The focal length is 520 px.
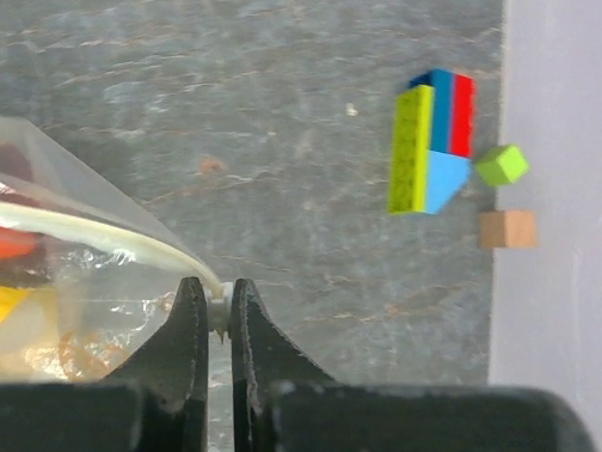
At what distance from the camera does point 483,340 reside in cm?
45.0

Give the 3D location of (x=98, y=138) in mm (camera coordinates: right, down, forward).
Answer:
(-131, -57, 320)

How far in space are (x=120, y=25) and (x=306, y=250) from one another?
0.202 metres

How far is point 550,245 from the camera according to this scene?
471mm

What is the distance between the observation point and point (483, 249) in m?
0.456

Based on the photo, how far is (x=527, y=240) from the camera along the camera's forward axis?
0.439m

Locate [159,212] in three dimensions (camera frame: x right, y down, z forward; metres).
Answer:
(-0.095, -0.009, 0.335)

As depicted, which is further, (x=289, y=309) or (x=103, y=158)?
(x=289, y=309)

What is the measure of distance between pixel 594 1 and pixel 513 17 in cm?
5.9

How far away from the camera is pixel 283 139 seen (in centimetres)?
37.9

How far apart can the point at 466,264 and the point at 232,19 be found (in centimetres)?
26.9

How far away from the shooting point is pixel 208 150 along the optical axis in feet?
1.158

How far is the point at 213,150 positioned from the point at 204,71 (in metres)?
0.056

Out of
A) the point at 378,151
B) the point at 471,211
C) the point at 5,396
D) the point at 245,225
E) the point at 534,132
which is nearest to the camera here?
the point at 5,396

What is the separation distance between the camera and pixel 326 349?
0.384 meters

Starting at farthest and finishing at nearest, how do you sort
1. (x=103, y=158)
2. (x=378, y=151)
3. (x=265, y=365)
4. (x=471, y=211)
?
(x=471, y=211), (x=378, y=151), (x=103, y=158), (x=265, y=365)

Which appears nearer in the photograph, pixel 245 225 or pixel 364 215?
pixel 245 225

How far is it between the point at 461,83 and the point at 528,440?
0.413 m

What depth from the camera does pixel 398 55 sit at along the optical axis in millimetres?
430

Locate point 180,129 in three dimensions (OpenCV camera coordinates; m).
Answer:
(-0.082, -0.066, 0.345)

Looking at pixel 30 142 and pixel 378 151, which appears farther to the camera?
pixel 378 151

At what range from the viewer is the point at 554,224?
0.469m

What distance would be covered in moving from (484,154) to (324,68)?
0.160 metres
